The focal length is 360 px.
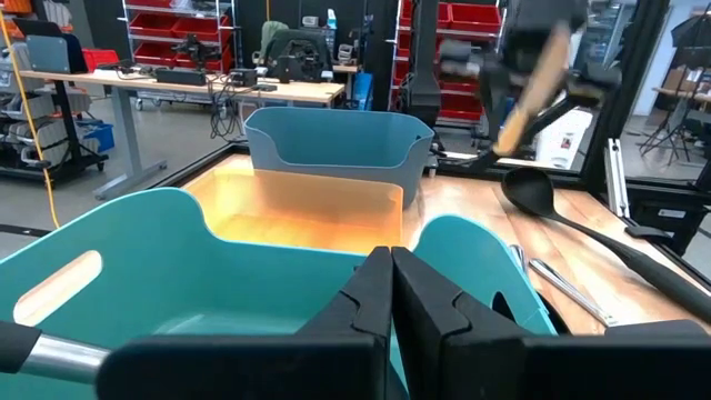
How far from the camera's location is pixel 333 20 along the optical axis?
4352 mm

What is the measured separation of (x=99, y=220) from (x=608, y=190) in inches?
29.85

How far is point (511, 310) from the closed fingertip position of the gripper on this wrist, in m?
0.13

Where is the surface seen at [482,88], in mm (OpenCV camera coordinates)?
(135, -126, 390)

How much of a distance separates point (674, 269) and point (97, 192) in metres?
2.99

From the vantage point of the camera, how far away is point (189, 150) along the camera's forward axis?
330.4 cm

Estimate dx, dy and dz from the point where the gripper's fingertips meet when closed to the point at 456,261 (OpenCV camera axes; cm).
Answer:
(6.5, 2.5, 16.7)

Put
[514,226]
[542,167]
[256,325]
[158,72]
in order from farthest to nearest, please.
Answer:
[158,72] → [542,167] → [514,226] → [256,325]

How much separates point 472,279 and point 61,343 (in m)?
0.24

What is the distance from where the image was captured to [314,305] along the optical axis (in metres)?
0.31

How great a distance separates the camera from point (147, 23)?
4.05m

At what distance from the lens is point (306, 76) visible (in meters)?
2.74

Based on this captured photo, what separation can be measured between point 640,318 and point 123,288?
0.48 metres

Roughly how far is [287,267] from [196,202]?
9.1cm

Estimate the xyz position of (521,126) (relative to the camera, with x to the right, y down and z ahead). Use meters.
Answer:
(0.167, -0.080, 0.368)

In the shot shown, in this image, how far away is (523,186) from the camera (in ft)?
2.01

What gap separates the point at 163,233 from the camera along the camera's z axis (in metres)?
0.28

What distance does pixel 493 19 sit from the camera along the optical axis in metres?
3.70

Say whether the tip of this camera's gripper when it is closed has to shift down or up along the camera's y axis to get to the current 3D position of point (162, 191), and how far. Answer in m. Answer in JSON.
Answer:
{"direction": "up", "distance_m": 0.028}

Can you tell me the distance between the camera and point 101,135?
3.01m

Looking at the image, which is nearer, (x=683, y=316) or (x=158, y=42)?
(x=683, y=316)

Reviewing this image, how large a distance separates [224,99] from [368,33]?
2.69 meters

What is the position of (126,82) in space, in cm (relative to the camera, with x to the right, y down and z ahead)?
(-136.1, -70.8, 208.5)

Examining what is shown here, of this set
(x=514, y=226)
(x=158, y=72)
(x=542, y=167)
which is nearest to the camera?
(x=514, y=226)

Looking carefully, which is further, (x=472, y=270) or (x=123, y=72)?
(x=123, y=72)

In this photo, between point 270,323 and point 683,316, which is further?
point 683,316

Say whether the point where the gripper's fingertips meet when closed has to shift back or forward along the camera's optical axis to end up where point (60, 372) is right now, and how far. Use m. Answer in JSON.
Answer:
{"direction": "forward", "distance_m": 0.044}
